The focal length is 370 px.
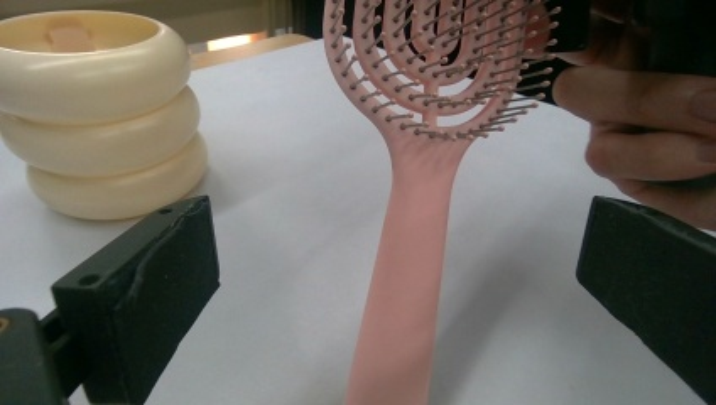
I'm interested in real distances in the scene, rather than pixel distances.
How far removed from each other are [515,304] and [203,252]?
17.9 centimetres

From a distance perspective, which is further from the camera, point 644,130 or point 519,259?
point 519,259

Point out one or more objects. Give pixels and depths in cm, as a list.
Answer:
- brush handle (406, 270): 12.2 cm

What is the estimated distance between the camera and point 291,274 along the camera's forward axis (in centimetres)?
20.8

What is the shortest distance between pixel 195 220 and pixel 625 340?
222 mm

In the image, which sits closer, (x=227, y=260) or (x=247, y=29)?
(x=227, y=260)

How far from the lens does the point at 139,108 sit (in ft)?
0.625

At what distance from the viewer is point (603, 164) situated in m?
0.147

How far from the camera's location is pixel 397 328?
12.3cm

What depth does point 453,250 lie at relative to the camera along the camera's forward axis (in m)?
0.234

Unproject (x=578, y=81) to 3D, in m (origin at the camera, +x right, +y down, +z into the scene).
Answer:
(0.089, -0.049, 0.147)

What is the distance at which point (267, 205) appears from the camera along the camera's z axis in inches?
9.91

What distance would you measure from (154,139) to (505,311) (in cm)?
21.8

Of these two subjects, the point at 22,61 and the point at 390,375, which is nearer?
the point at 390,375

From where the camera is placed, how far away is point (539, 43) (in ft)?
0.436

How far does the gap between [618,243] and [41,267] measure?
257 millimetres

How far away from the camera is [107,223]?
8.80 inches

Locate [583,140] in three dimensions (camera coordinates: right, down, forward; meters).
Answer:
(0.224, -0.062, 0.363)
